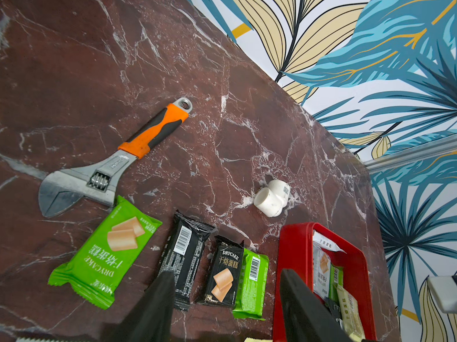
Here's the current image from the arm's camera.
Question: If I rotate the picture 90 degrees clockwise, is the gripper below or above the white pipe fitting at [271, 198]?
1. below
2. above
Answer: 2. above

Question: If the white pipe fitting at [271, 198] were in the middle of the frame, which direction, right or left, would the camera turn to put the adjustable wrench at [118, 166] there instead?
1. right
2. left
Answer: 2. left

Question: Is `depth(the adjustable wrench at [118, 166]) - depth(the white pipe fitting at [271, 198])` negative or positive?
1. negative
2. positive
Answer: 1. negative

Question: From the camera's perspective, should a hand pushing the adjustable wrench at [118, 166] sideways toward the gripper start on its left or right side?
1. left
2. right
Answer: 1. left

Question: Should the photographer's focus distance for the white pipe fitting at [271, 198] be set farther or nearer compared with that for the adjustable wrench at [118, 166]?
1. farther
2. nearer
Answer: 1. farther

